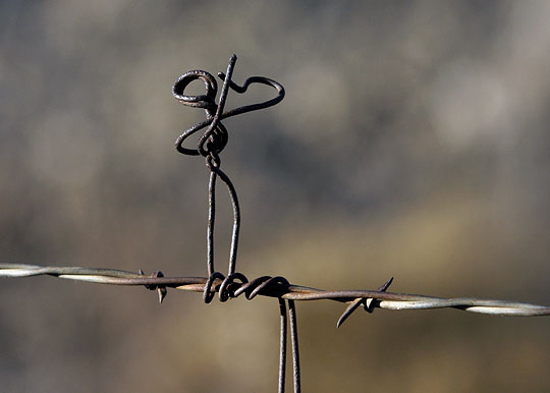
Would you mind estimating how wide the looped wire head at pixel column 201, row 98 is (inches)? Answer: Approximately 0.9 in.
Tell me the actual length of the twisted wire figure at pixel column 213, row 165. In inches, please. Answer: Approximately 6.4 in.
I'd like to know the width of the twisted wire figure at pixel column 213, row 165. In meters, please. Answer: Approximately 0.061 m.
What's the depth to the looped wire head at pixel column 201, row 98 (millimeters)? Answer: Approximately 437 mm.
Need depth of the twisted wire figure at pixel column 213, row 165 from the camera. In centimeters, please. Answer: Approximately 44.5 cm.
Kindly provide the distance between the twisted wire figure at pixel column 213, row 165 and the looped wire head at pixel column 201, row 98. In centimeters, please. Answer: Approximately 3.4 cm.
